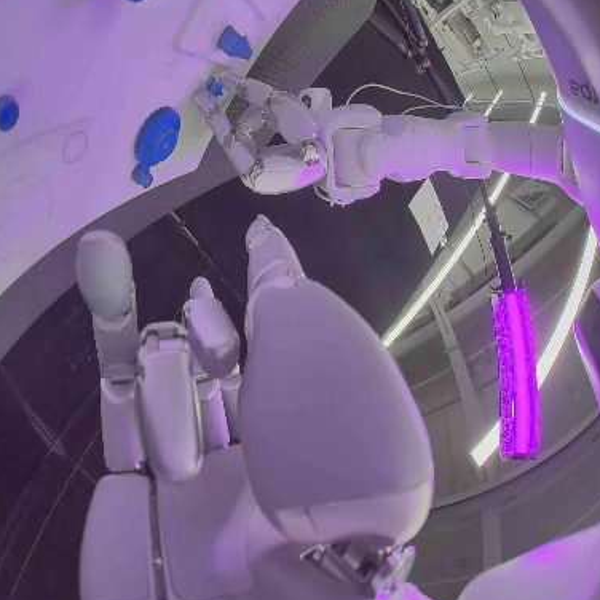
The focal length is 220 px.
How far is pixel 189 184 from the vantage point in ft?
1.192

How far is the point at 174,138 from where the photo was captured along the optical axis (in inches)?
7.49

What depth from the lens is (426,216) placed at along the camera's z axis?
111.9 cm

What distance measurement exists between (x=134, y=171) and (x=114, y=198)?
0.118 feet

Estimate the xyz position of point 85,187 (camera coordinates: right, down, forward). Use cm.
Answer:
(-19.6, -9.0, 12.6)

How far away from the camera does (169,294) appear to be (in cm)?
76.1

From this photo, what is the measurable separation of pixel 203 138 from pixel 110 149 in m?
0.185

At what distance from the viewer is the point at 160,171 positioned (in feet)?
0.787

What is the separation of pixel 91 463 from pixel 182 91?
777 millimetres

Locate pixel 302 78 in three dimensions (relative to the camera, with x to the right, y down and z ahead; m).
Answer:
(0.024, -0.467, 0.462)

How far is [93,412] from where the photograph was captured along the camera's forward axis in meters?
0.419

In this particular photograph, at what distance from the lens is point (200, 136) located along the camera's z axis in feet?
0.907

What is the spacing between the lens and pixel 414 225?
1.060 m

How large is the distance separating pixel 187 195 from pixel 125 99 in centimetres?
30.1

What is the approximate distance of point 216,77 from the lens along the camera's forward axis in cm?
19.7

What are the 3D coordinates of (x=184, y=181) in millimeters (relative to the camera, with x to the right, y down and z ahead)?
(-206, -179, 334)

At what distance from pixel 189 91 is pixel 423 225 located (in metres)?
1.285
